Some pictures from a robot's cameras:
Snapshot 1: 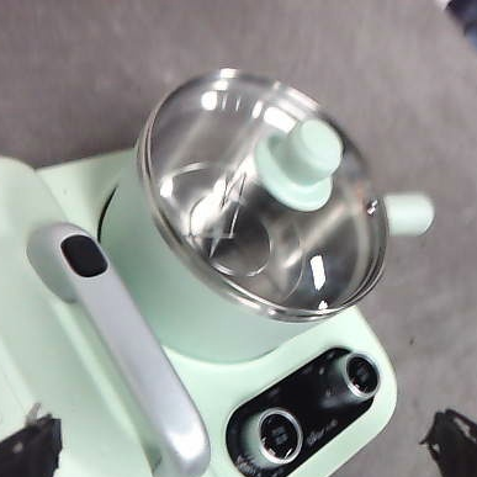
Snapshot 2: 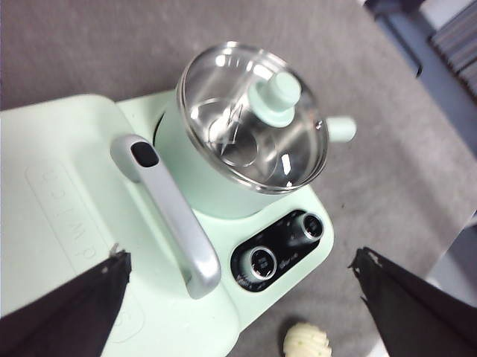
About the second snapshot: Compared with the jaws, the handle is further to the left in the image.
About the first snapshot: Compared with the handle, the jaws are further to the right in the image.
